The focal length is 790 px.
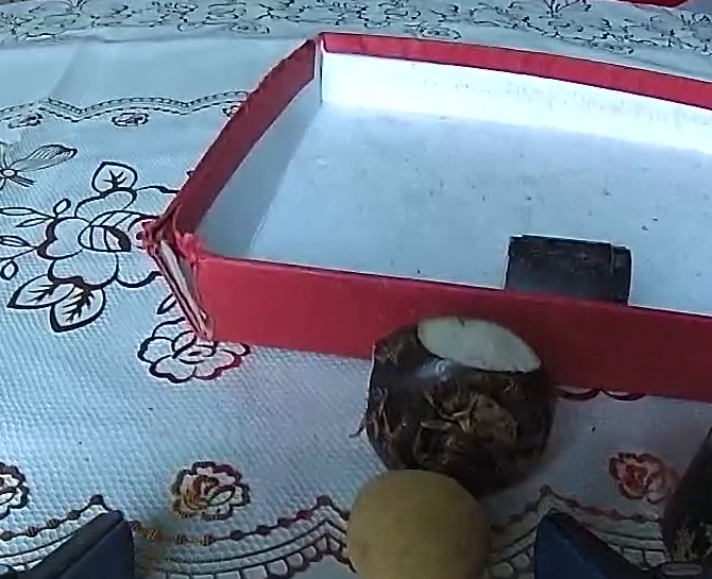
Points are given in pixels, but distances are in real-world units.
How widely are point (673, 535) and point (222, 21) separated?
438mm

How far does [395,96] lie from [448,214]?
96 mm

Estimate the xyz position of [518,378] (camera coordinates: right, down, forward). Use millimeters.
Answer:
(34, 18, 162)

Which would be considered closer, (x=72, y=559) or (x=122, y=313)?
(x=72, y=559)

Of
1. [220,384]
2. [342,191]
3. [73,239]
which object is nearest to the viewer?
[220,384]

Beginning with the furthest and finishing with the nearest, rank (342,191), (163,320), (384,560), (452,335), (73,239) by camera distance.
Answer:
(342,191), (73,239), (163,320), (452,335), (384,560)

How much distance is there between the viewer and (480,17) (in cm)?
53.0

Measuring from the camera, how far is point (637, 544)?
167mm

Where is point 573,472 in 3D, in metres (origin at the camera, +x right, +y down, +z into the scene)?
(0.053, 0.044, 0.187)

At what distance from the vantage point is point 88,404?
0.197m

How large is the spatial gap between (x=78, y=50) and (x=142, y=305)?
27.1 centimetres

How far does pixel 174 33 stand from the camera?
47.7cm

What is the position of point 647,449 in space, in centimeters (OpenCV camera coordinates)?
(7.5, 4.1, 19.3)

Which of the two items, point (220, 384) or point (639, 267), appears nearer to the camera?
point (220, 384)

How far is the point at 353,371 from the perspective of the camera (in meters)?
0.213

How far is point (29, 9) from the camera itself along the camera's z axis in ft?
1.787

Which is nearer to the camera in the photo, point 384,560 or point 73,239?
point 384,560

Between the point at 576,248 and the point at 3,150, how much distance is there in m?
0.250

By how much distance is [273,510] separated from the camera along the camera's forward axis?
6.78 inches

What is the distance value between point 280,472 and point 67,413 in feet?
0.191

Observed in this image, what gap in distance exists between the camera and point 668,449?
0.194 metres

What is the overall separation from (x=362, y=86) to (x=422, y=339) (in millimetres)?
219

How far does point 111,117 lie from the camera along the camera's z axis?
361mm
